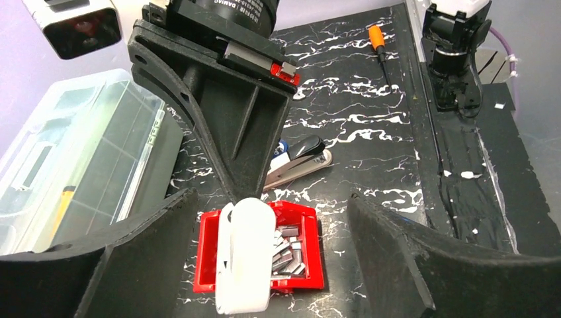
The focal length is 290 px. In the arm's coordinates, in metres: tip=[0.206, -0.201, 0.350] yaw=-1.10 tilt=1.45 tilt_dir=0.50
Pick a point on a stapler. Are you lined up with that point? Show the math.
Stapler: pixel (306, 158)
Spot straight below the gripper: (339, 290)
Offset right in the image ≈ -0.028 m
Offset up in the image ≈ 0.214 m
Image right, in the arm's axes = (cos(yaw), sin(yaw)) = (cos(-1.10), sin(-1.10)) = (0.454, -0.891)
Image up, in the arm's axes = (-sin(yaw), cos(yaw)) = (0.891, 0.454)
Move = offset right * image right + offset up * image up = -0.028 * (0.454, -0.891) + 0.214 * (0.891, 0.454) = (0.178, 0.122) m
New position = tip + move = (0.206, -0.201) + (0.178, 0.122) = (0.384, -0.079) m
Distance to move = sqrt(0.178^2 + 0.122^2) = 0.216 m
Lined up (within 0.02 m)? 0.216 >= 0.02, so no
